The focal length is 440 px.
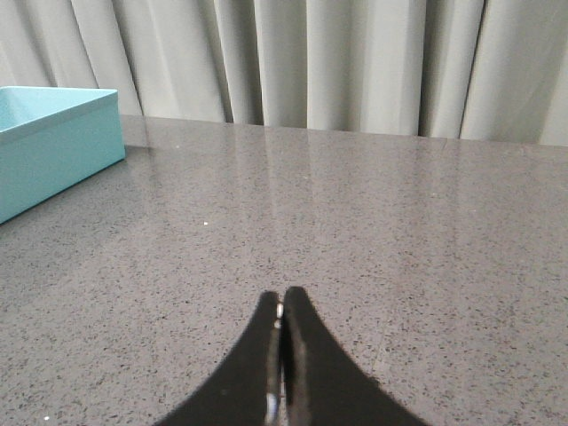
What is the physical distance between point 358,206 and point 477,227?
0.402ft

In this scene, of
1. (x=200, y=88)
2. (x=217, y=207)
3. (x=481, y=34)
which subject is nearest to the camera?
(x=217, y=207)

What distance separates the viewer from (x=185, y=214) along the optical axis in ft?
1.639

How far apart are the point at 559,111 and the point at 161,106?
2.253ft

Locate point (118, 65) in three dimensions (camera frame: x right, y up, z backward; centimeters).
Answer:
(-31.3, 26.5, -84.7)

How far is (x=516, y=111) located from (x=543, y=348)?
1.468 feet

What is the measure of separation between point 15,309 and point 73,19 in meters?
0.678

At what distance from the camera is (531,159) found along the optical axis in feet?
1.896

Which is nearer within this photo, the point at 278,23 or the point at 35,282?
the point at 35,282

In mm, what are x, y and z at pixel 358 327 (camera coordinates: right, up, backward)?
(57, -92, -323)

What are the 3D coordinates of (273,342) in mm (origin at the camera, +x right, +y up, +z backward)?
(-1, -27, -86)

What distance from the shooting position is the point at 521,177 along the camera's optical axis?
0.534m

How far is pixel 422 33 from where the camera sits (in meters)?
0.628

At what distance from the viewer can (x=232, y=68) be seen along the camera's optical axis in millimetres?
775

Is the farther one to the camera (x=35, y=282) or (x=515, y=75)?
(x=515, y=75)

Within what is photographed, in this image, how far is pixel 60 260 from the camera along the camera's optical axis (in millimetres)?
429

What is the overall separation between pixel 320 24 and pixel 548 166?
37.8cm

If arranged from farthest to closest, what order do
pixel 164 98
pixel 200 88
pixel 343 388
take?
pixel 164 98
pixel 200 88
pixel 343 388

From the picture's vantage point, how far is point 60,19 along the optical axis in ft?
2.774

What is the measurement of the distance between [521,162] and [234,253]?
399mm

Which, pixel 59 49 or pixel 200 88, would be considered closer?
pixel 200 88

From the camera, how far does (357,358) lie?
0.298m

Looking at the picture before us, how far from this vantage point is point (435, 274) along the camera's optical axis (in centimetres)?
37.3
